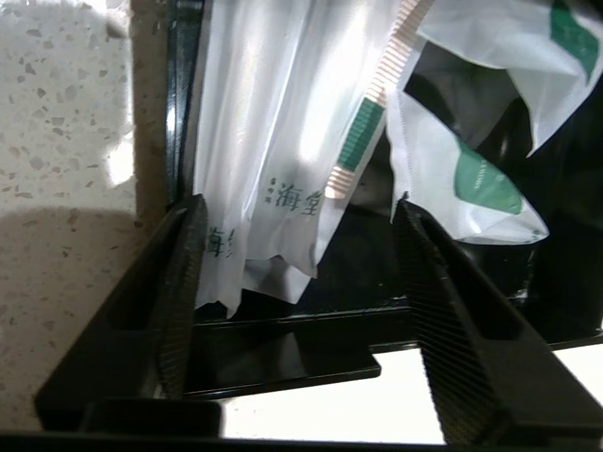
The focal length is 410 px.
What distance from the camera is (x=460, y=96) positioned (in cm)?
19.8

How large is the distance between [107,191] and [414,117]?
0.412 feet

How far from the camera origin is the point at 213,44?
0.417 ft

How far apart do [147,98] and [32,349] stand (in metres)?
0.113

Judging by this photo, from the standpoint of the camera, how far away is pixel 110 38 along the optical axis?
0.484 ft

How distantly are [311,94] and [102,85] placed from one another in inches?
3.13

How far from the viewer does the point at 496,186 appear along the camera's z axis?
0.160 metres

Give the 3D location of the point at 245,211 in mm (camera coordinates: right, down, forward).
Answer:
(-21, -5, 151)

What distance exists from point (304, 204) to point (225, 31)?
6.5cm

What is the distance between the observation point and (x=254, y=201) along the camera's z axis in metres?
0.152

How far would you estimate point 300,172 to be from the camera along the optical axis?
151mm

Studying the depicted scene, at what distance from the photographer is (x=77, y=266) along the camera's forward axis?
158 mm

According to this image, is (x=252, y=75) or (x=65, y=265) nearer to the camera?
(x=252, y=75)

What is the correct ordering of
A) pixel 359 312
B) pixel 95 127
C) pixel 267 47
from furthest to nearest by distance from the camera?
pixel 359 312 > pixel 95 127 > pixel 267 47

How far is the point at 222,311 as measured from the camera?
0.175m

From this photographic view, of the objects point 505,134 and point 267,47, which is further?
point 505,134

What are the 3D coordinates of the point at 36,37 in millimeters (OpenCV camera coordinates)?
(-94, -67, 138)

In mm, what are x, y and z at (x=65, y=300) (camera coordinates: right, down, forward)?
(-97, 30, 158)

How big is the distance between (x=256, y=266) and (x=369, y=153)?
0.065m

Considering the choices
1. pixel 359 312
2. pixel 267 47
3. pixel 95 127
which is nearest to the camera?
pixel 267 47

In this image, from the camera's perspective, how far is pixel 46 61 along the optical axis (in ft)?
0.460

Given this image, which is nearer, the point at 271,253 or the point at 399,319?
the point at 271,253

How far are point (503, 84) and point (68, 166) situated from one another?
19.8 centimetres
